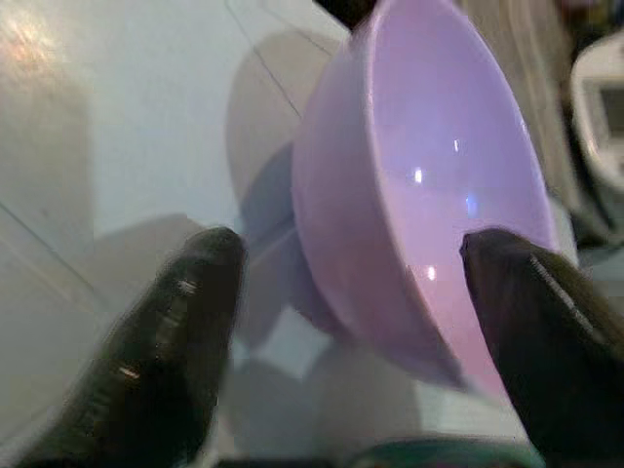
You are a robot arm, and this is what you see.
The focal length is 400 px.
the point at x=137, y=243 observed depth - 108 millimetres
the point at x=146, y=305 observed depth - 66 millimetres
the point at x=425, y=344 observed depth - 92 millimetres
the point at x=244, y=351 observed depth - 124 millimetres
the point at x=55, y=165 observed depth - 98 millimetres
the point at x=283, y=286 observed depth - 140 millimetres
